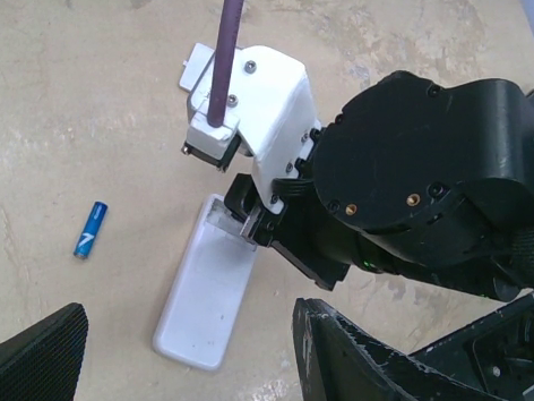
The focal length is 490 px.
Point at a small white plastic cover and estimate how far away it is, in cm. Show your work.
Position in the image: (192, 333)
Opposite edges: (178, 271), (243, 294)
Size in the image = sqrt((243 - 178)^2 + (294 - 271)^2) = 69 px
Physical size: about 5.4 cm
Depth = focal length * physical size / size in the image = 490 * 5.4 / 69 = 38.3 cm
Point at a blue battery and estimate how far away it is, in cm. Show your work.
Position in the image: (83, 248)
Opposite edges: (79, 257), (101, 203)
Size in the image = sqrt((101 - 79)^2 + (257 - 203)^2) = 58 px
Physical size: about 4.2 cm
Depth = focal length * physical size / size in the image = 490 * 4.2 / 58 = 35.5 cm
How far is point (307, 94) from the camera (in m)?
0.24
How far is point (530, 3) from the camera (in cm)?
70.6
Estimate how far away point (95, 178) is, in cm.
36.6
